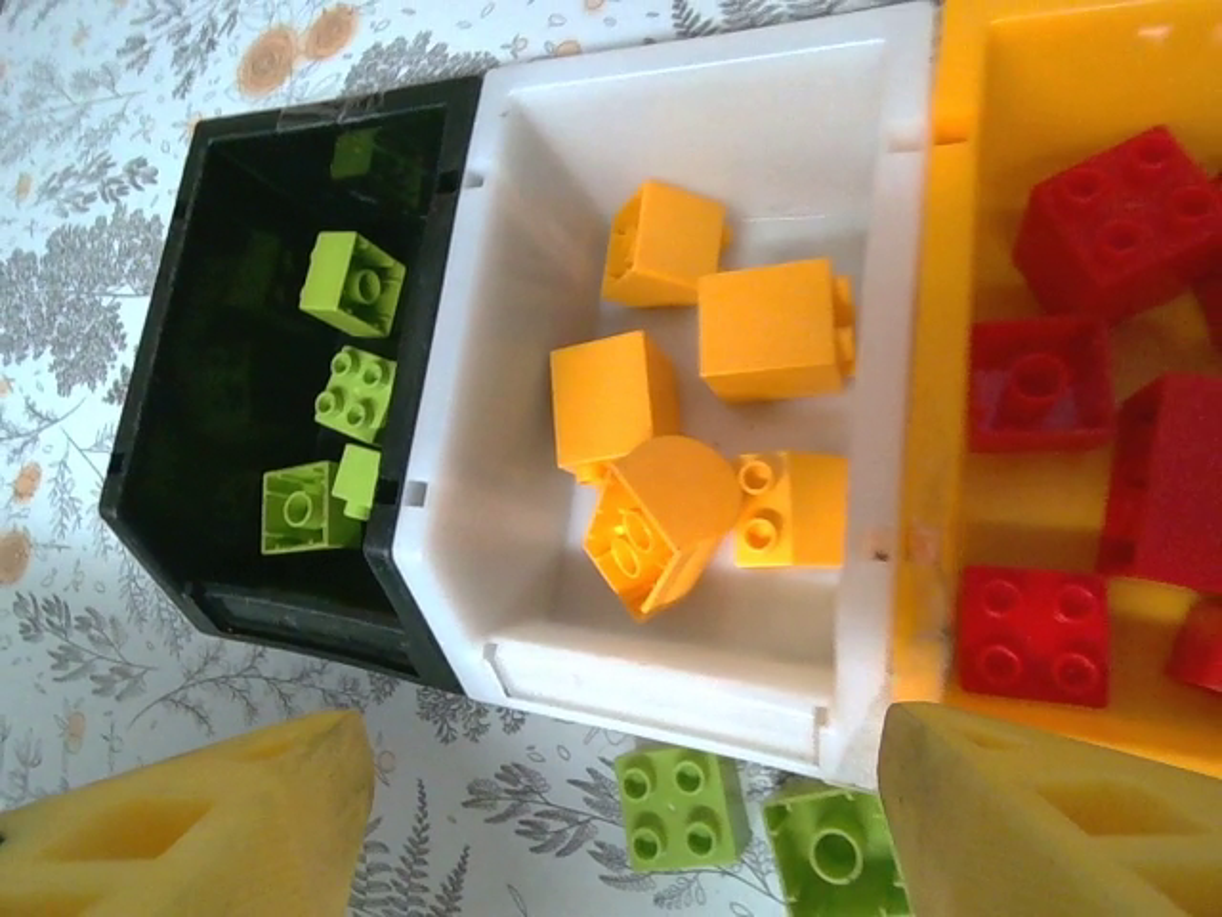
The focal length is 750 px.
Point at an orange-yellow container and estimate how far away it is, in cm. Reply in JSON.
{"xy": [955, 344], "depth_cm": 14.9}
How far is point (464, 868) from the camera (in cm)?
25.1
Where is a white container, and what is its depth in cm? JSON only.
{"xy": [650, 673], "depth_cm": 19.5}
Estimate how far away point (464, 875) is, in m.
0.250
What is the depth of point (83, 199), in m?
0.419
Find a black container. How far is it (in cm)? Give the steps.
Position in the image: (191, 451)
Opposite edges: (278, 646), (295, 110)
Apparent span = sqrt((295 - 278)^2 + (646 - 110)^2) = 536 px
True span: about 18.1 cm
Depth = focal length * true span / apparent span = 750 * 18.1 / 536 = 25.3 cm
